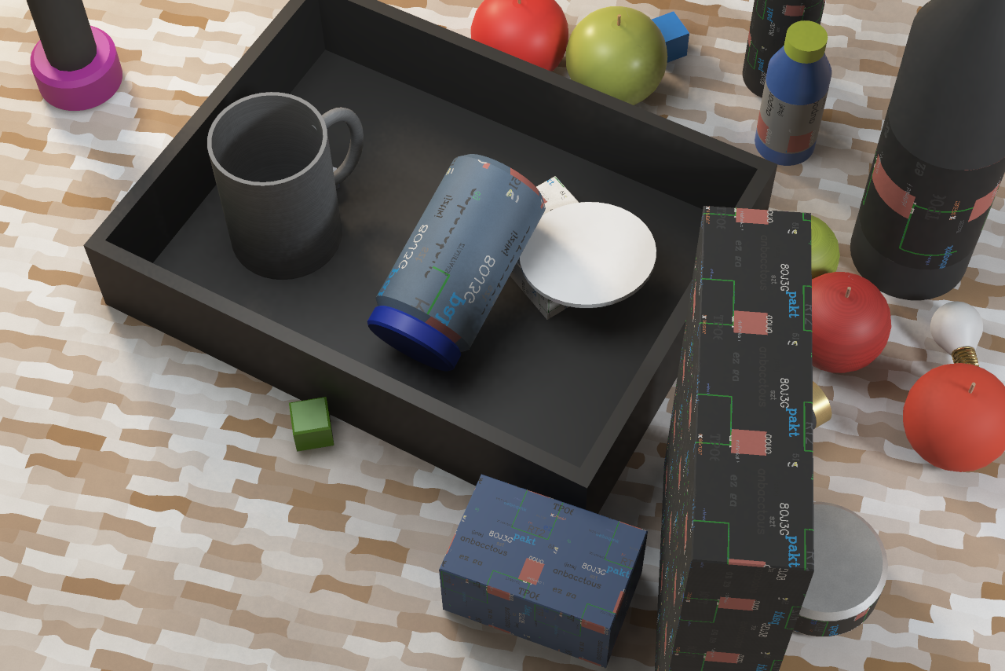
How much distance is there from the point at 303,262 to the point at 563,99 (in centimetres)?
23.1

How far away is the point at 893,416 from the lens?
1181mm

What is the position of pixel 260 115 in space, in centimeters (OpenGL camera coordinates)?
(-17.6, 16.0, -120.8)

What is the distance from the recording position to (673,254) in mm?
1254

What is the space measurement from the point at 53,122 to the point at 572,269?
448 millimetres

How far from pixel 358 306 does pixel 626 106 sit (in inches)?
9.78

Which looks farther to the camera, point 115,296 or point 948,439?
point 115,296

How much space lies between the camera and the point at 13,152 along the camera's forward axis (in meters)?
1.317

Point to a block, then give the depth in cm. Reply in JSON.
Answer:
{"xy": [311, 423], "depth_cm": 115.1}

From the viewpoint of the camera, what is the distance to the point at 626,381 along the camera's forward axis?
3.919 feet

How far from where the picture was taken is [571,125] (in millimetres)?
1278

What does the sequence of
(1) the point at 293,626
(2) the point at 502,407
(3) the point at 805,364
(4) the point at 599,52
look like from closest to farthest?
(3) the point at 805,364 → (1) the point at 293,626 → (2) the point at 502,407 → (4) the point at 599,52

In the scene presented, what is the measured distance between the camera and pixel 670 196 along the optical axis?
128.4cm

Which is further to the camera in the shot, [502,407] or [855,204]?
[855,204]

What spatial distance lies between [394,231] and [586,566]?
341 mm

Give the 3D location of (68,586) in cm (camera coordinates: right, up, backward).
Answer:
(-29.1, -16.8, -111.6)

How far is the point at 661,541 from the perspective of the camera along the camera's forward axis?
1115 mm

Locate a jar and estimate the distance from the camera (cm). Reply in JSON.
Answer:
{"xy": [457, 261], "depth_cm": 114.9}

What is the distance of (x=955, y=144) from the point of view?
3.548ft
